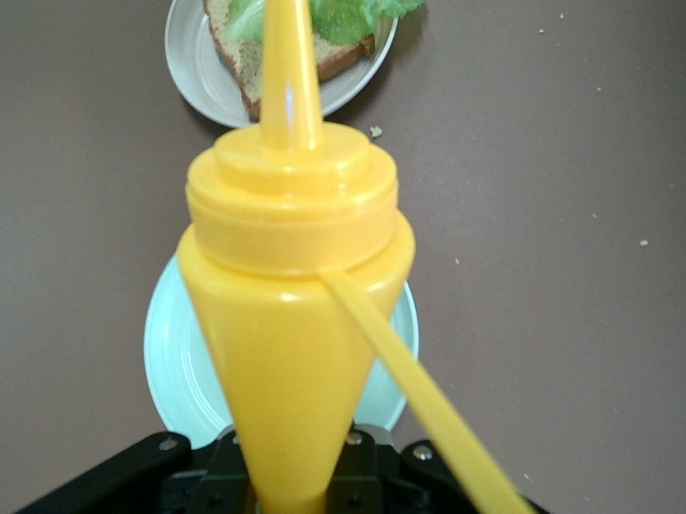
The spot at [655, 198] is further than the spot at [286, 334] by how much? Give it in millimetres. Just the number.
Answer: 219
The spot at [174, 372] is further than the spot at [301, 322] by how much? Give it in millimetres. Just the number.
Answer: 239
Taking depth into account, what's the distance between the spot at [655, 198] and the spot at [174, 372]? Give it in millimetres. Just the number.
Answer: 366
